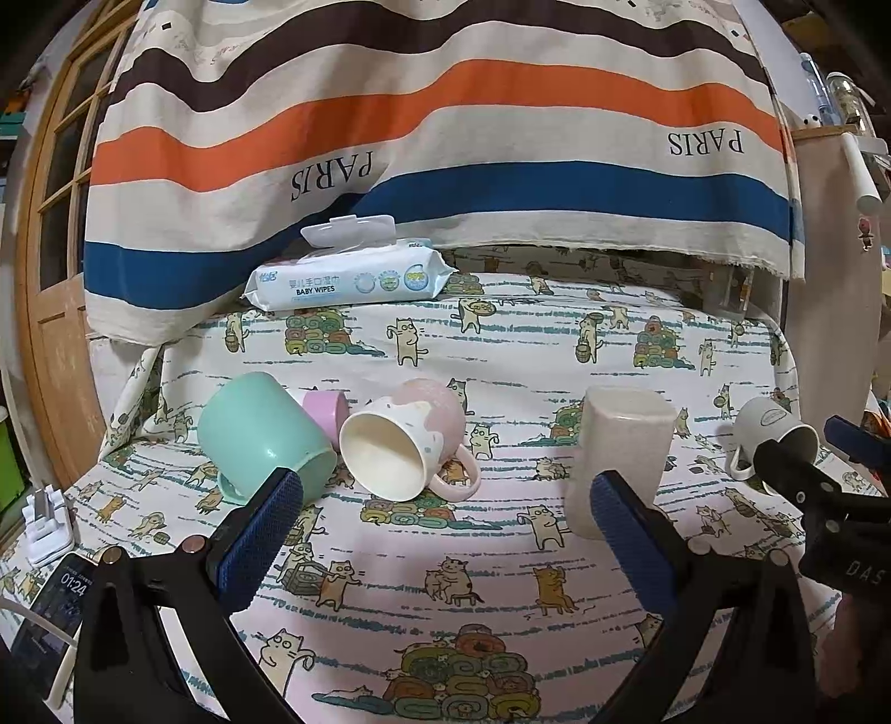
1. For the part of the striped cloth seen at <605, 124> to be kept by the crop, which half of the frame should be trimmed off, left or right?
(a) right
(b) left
b
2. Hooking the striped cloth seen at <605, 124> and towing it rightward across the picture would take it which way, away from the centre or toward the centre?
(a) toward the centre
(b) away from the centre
b
